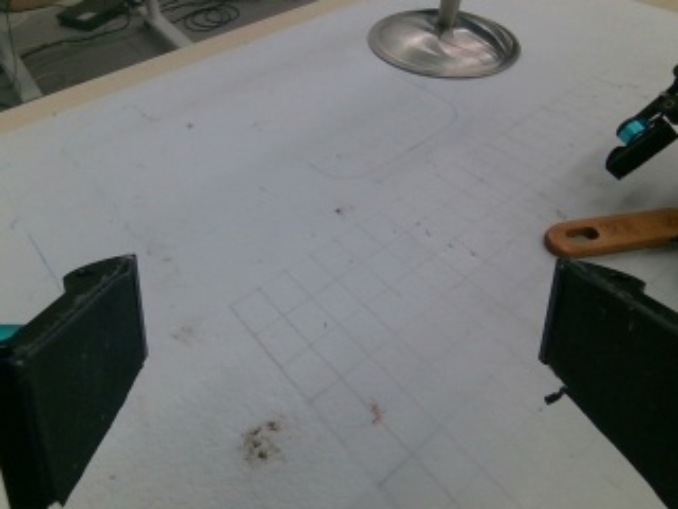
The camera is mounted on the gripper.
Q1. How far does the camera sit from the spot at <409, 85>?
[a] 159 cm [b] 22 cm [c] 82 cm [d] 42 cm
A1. [d] 42 cm

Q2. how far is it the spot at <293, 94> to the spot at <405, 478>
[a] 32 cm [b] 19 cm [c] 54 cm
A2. [a] 32 cm

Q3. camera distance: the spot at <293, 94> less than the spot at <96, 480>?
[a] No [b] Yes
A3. [a] No

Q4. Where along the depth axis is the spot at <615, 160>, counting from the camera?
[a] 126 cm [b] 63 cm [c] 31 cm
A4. [c] 31 cm

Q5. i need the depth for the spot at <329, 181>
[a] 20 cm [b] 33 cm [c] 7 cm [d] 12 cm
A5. [b] 33 cm

